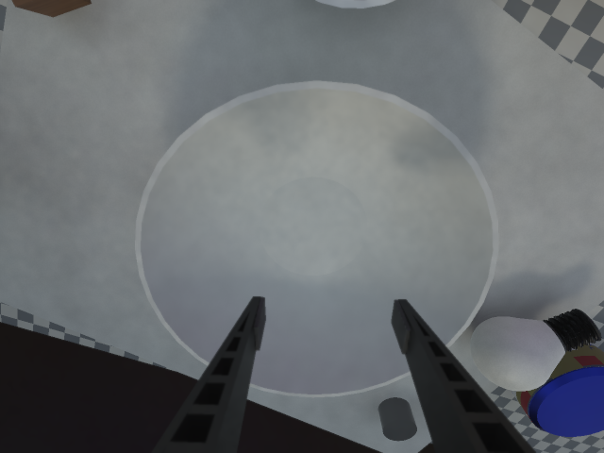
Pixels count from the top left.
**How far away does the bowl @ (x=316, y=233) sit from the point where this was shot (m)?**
0.231 meters

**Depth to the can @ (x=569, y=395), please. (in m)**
0.252 meters

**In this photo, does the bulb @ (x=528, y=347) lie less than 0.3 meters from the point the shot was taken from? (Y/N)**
Y

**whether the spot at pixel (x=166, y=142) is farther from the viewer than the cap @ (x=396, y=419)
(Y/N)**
N

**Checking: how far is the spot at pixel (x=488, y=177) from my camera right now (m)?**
0.215 meters

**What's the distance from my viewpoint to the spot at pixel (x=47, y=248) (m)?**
0.245 meters

